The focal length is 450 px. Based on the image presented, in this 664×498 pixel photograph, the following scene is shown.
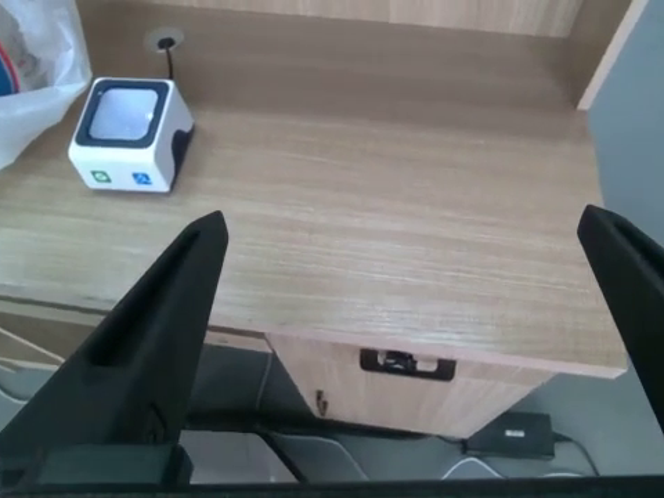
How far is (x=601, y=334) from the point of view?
39.4cm

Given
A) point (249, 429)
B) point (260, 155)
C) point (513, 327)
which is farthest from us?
point (249, 429)

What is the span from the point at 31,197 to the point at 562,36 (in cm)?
68.6

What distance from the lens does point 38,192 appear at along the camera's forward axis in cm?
50.3

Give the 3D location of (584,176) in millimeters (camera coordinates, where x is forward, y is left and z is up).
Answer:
(488, -284, 82)

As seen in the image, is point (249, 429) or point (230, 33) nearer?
point (230, 33)

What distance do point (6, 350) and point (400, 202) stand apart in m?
1.007

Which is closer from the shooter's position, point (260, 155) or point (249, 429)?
point (260, 155)

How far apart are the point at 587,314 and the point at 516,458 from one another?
76.8 centimetres

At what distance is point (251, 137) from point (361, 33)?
24.2 cm

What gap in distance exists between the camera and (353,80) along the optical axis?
58.5 centimetres

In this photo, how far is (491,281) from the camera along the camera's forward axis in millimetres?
426

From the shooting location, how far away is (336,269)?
0.438 metres

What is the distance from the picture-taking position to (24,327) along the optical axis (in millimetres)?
816

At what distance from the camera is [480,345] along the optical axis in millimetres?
395

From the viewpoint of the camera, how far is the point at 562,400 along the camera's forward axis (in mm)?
1059

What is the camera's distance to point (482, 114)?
0.543 meters

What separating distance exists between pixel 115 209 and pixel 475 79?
0.460 m

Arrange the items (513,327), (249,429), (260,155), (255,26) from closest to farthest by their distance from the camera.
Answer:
(513,327) < (260,155) < (255,26) < (249,429)

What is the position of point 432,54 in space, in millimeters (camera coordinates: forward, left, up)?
(607, -137, 266)

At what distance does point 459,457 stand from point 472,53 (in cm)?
86.3

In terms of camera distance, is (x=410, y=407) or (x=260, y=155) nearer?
(x=260, y=155)

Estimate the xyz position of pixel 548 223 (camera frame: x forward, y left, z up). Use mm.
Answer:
(459, -228, 27)
